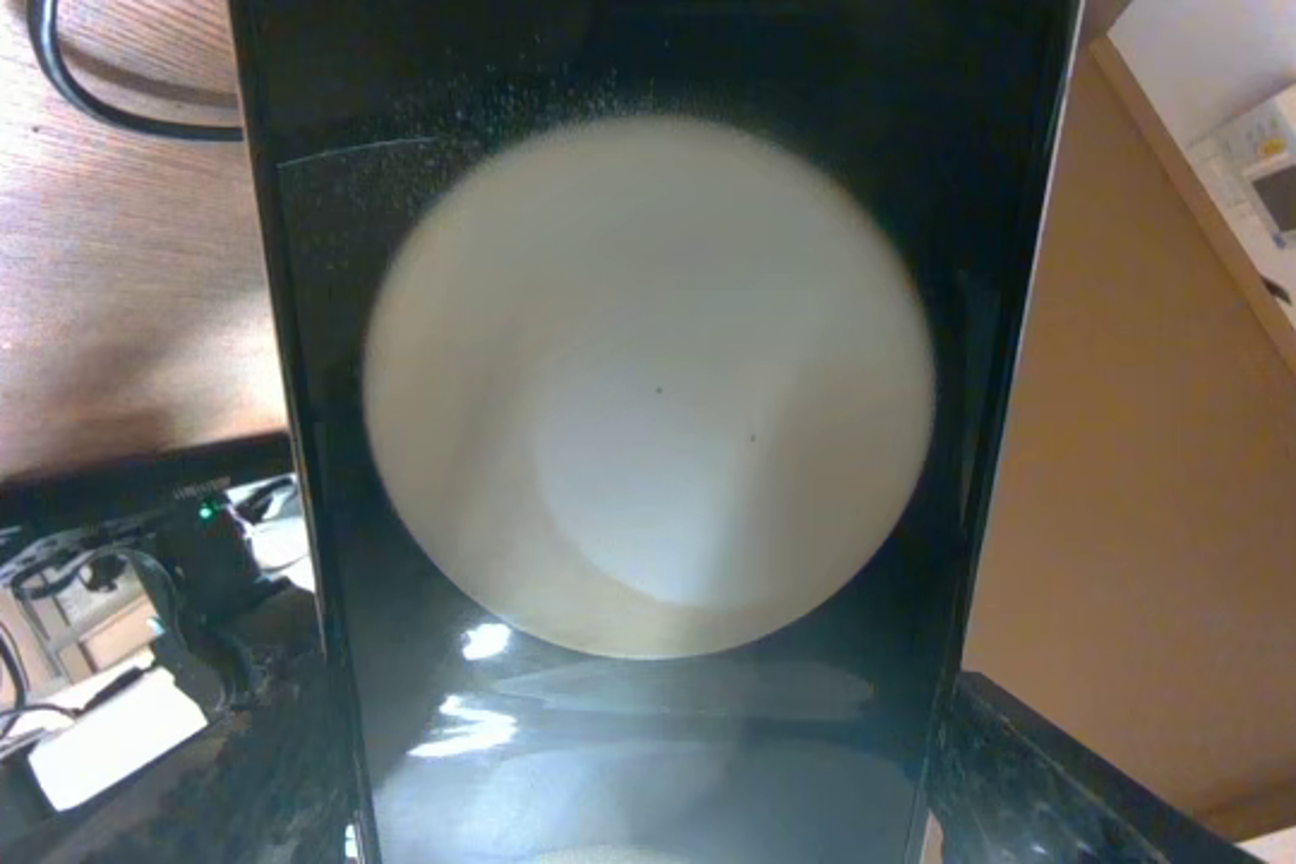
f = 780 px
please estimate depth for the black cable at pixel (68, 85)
~168 mm.
